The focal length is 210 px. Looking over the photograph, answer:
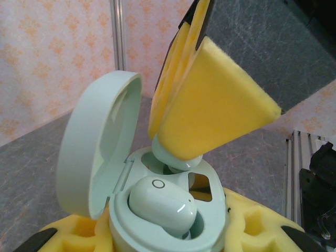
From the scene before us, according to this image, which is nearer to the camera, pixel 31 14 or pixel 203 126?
pixel 203 126

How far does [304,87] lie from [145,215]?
0.062m

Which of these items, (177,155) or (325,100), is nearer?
(177,155)

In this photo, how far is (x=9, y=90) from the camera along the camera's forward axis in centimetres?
56.1

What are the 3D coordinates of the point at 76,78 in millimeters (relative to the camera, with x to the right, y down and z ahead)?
(-323, -175, 750)

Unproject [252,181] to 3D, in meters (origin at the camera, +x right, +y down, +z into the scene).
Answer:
(0.210, 0.134, 0.496)

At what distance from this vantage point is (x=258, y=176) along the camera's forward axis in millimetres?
511

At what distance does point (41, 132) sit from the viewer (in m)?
0.629

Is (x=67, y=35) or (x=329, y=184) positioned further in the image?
(x=67, y=35)

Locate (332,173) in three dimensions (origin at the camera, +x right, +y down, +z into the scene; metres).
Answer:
(0.302, 0.084, 0.370)

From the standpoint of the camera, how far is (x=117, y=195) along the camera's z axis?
0.216 ft

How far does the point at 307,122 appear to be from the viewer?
2.225ft

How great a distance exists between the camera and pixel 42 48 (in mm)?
611

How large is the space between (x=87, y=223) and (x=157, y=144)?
36 mm

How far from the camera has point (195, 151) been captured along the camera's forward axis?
7.3 centimetres

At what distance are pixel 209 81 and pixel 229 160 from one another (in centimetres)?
53.3

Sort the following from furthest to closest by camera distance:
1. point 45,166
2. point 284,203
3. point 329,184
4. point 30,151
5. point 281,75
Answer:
1. point 30,151
2. point 45,166
3. point 284,203
4. point 329,184
5. point 281,75

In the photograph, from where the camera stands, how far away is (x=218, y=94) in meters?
0.061

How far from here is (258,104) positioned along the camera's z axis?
0.060 metres

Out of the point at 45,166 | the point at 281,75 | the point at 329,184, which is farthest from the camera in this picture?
the point at 45,166

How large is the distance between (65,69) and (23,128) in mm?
231

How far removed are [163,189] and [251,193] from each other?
46.6 centimetres
